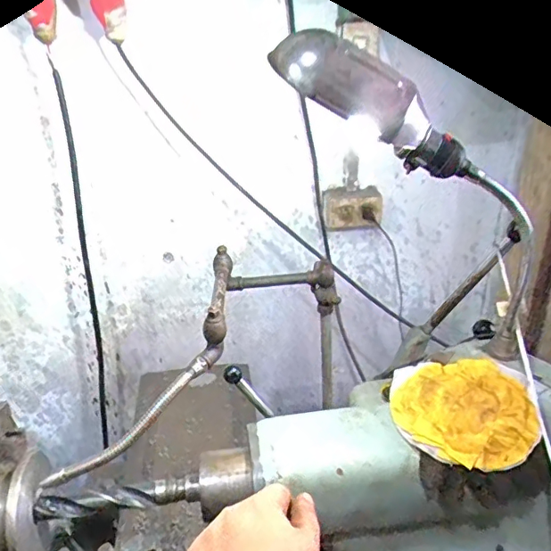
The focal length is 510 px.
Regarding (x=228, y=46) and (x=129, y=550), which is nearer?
(x=129, y=550)

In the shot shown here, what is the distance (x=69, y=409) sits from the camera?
128.4 cm

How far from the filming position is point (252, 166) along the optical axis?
1036 mm

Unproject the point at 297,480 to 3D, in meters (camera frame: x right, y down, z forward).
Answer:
(0.024, 0.225, 0.561)

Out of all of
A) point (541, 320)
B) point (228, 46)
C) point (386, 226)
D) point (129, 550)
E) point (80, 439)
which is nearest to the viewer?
point (129, 550)

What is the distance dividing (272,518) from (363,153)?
2.670 feet

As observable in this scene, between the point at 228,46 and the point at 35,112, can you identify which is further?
the point at 35,112

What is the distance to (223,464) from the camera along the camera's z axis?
594 mm

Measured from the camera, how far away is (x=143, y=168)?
1049 millimetres

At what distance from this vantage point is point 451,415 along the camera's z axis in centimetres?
59.1

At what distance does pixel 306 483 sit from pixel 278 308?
681mm

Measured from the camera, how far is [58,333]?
1.18 m

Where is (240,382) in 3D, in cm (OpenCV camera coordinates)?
(-4.5, 13.8, 65.3)

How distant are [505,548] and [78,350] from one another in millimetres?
964

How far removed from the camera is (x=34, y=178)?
1021 mm

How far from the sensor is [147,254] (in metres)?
1.13

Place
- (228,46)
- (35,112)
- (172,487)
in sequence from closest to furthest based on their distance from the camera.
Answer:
(172,487), (228,46), (35,112)

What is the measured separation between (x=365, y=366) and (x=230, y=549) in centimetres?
100.3

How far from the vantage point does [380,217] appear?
3.733 feet

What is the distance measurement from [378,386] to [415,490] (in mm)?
157

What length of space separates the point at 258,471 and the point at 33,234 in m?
0.77

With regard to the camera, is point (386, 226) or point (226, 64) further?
point (386, 226)

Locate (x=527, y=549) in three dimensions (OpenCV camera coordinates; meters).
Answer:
(0.317, 0.345, 0.642)
